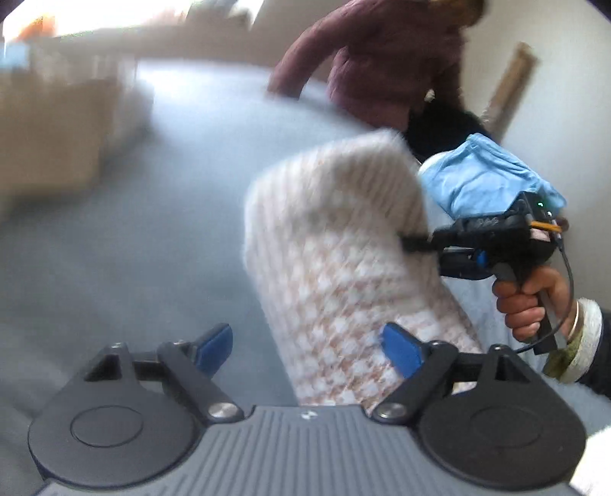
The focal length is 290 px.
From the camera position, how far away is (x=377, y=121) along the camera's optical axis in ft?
2.738

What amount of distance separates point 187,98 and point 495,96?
1744mm

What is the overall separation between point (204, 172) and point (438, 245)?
0.317m

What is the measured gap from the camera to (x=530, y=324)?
0.754 feet

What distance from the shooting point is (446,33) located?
2.129 ft

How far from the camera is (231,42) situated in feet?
3.928

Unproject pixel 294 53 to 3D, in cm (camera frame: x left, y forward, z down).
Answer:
(4.8, 71.5, -63.5)

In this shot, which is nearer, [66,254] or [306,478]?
[306,478]

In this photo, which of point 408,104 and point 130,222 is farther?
point 408,104

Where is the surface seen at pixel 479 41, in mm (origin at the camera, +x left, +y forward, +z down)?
(-1071, 1186, -1402)

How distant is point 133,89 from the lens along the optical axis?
1.103 feet

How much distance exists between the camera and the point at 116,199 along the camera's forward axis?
28.4cm

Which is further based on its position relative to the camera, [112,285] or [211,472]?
[112,285]

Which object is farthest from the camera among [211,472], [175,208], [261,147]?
[261,147]

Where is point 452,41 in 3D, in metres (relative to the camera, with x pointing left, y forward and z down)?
(-0.481, 0.678, -0.750)

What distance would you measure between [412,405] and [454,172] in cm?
69.4

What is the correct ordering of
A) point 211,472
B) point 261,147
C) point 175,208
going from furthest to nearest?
1. point 261,147
2. point 175,208
3. point 211,472

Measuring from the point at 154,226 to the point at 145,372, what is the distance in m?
0.246

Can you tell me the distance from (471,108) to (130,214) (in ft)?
6.355

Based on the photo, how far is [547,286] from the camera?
0.727ft

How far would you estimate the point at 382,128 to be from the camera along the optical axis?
842 mm

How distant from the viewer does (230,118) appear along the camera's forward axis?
524 mm

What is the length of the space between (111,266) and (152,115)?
1.173 ft
